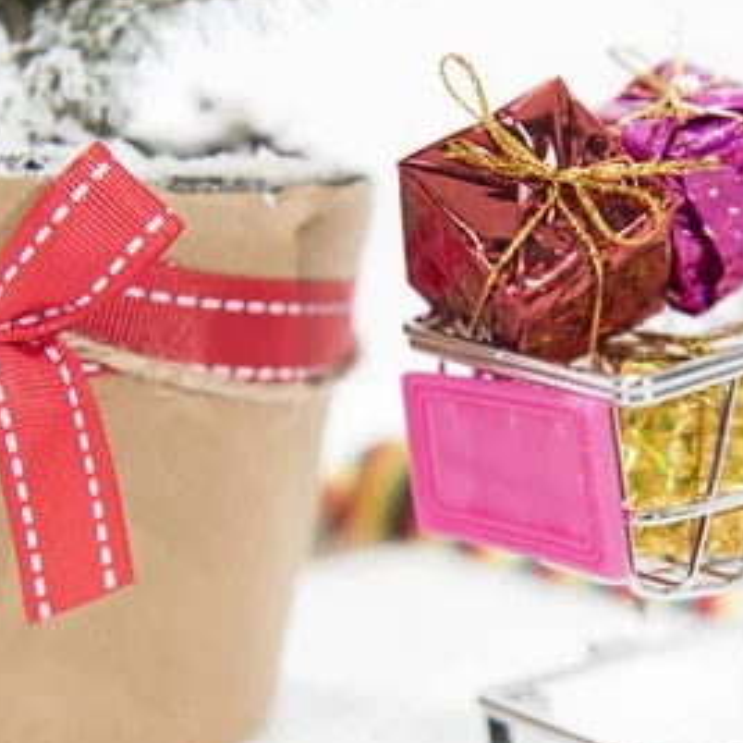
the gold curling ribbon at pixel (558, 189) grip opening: 3.0 centimeters.
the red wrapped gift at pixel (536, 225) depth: 29.3 centimeters.
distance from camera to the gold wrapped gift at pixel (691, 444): 31.0 centimeters.
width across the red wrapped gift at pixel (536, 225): 2.8 centimeters.
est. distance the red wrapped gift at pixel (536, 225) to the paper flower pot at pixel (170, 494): 6.3 centimeters.
